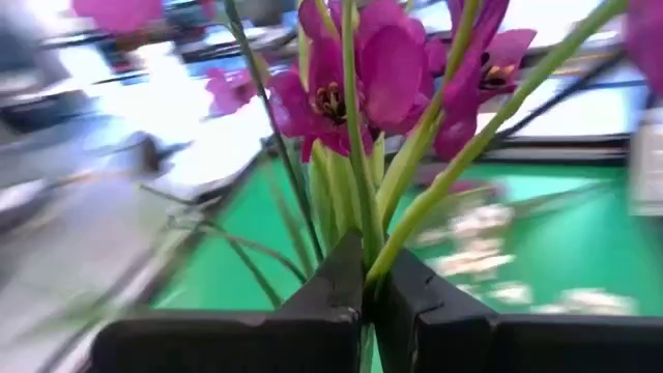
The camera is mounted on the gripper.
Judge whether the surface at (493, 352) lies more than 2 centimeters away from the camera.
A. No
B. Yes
B
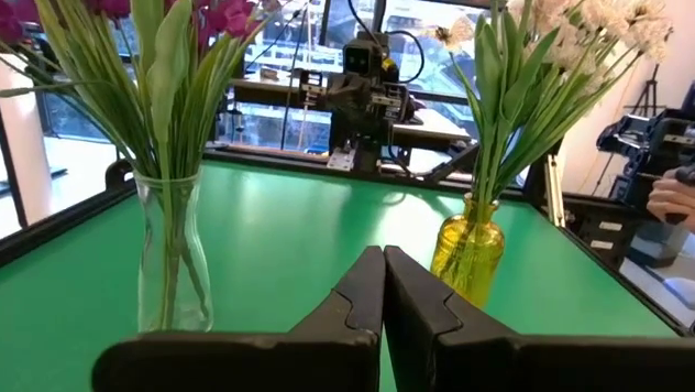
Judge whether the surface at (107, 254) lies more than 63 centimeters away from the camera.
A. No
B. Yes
A
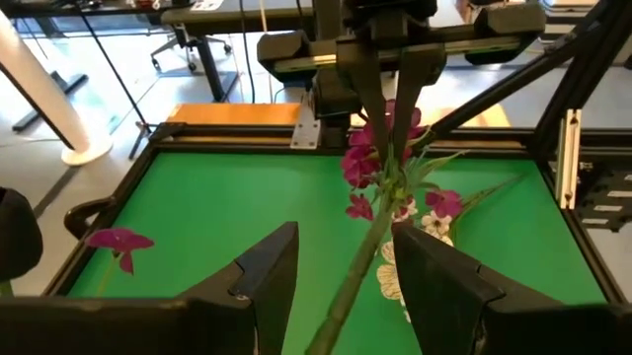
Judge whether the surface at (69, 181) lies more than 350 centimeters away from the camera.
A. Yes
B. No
B
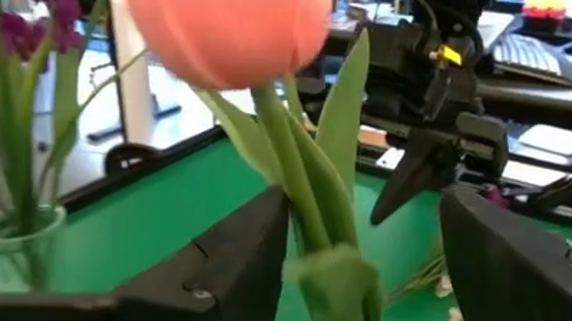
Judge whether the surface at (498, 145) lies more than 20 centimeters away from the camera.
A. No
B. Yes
B
